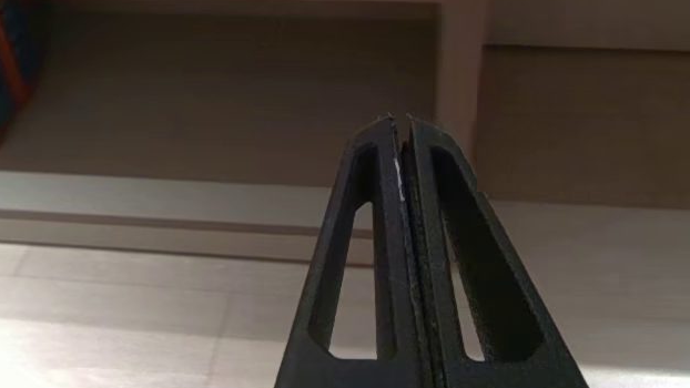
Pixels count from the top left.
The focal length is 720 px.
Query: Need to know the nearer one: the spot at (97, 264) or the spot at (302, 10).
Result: The spot at (97, 264) is closer to the camera.
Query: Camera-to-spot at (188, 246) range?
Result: Roughly 992 mm from the viewpoint.
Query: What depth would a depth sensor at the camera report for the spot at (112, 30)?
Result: It's 1260 mm away.
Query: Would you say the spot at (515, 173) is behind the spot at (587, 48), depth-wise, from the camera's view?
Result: Nope.
